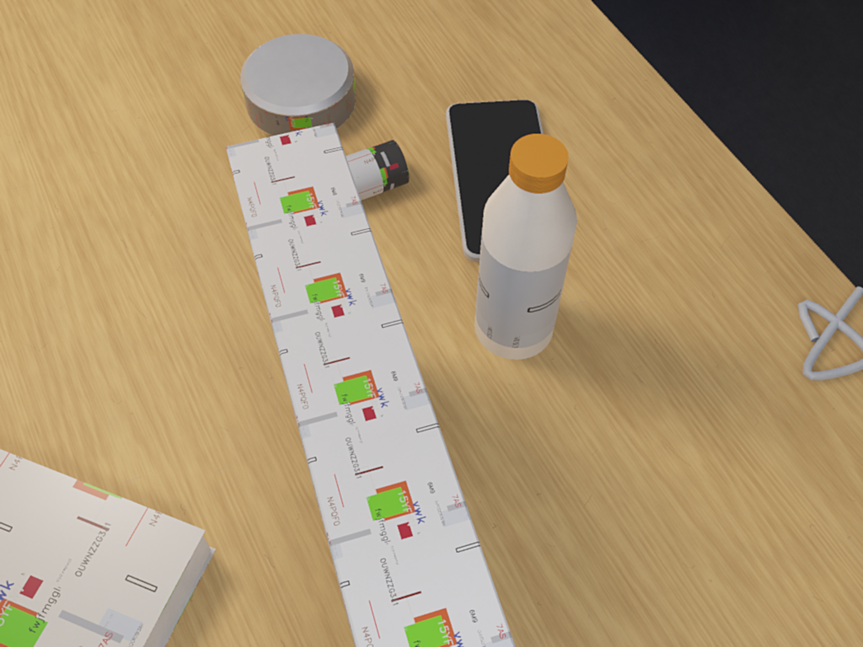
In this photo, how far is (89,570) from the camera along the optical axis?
0.52 m

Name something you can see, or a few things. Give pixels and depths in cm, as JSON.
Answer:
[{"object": "can", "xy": [298, 84], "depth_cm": 71.0}]

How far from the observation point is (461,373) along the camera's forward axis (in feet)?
2.04

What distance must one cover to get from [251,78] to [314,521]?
0.34 meters

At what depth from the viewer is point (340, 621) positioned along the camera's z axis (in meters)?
0.54

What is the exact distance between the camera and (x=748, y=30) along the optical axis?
1.75 meters

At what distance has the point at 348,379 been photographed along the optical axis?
1.286 ft

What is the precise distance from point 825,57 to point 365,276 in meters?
1.56

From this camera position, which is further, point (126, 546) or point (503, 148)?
point (503, 148)

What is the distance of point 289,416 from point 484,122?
0.28 metres

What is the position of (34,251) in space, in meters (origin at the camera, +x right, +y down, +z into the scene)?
(-0.277, -0.050, 0.672)

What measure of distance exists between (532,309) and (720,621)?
0.21m

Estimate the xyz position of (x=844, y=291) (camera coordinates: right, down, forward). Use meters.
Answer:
(0.283, -0.022, 0.659)

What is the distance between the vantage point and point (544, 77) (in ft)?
2.51

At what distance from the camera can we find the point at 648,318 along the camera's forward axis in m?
0.65

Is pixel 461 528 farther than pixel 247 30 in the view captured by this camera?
No

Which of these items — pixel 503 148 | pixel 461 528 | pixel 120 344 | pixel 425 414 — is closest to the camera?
pixel 461 528

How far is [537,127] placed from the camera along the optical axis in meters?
0.73
